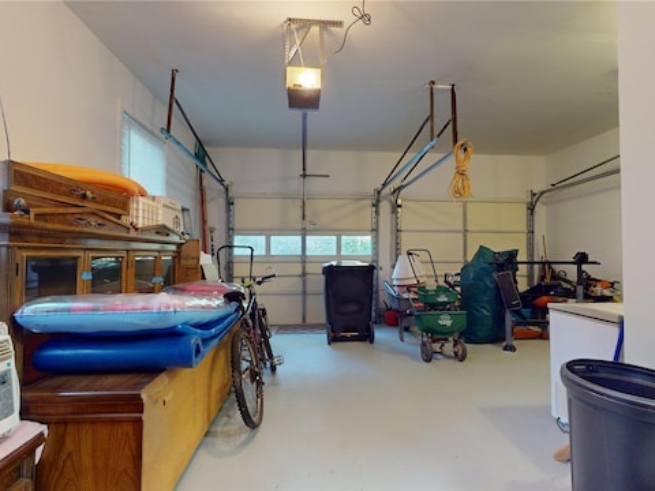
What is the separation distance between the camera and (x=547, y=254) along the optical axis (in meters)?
6.14

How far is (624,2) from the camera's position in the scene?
4.56 feet

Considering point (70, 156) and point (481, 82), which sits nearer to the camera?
point (70, 156)

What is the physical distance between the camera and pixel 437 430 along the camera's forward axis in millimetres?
2169

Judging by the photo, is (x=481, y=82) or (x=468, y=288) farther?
(x=468, y=288)

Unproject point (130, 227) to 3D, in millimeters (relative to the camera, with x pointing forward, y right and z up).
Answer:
(1936, -1152, 109)

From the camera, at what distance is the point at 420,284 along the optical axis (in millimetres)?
4771

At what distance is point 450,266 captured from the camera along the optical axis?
604 cm

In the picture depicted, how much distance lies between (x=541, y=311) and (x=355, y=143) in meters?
3.82

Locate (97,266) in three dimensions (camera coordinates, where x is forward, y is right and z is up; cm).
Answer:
(172, -119, -11)

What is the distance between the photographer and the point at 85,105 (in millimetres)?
2544

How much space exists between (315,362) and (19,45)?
340 centimetres

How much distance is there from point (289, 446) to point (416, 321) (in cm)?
224

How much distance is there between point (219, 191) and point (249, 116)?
1801 millimetres

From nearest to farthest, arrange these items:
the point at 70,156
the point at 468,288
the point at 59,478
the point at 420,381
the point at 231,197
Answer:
the point at 59,478 < the point at 70,156 < the point at 420,381 < the point at 468,288 < the point at 231,197

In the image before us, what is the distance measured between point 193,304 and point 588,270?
242 inches

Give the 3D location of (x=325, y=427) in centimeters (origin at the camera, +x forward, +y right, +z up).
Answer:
(222, -1, -123)

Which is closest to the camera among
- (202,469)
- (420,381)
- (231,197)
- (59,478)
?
(59,478)

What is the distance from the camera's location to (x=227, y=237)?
18.8 feet

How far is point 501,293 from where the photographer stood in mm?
4263

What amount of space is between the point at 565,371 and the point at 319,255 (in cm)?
483

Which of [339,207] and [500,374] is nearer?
[500,374]

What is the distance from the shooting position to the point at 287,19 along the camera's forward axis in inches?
96.0
